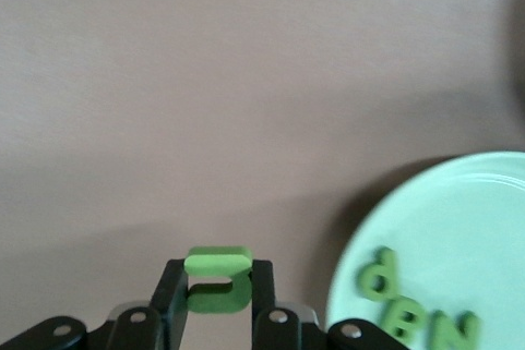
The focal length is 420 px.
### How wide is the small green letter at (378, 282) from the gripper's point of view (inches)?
I'd estimate 0.9 inches.

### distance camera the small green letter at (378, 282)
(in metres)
It's about 0.266 metres away.

